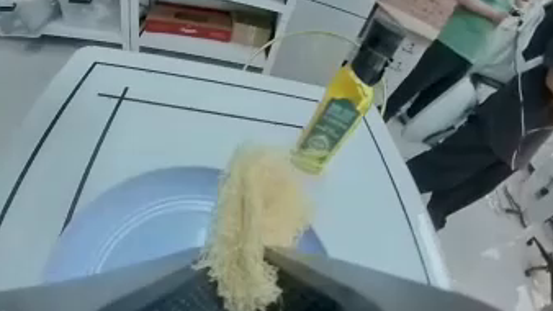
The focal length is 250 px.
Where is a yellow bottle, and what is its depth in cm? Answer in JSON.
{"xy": [350, 90], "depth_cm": 23.5}
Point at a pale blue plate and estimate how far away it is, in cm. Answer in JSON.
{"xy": [154, 215], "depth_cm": 23.1}
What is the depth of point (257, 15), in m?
1.853
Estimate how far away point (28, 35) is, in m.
1.416
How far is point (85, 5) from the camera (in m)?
1.439
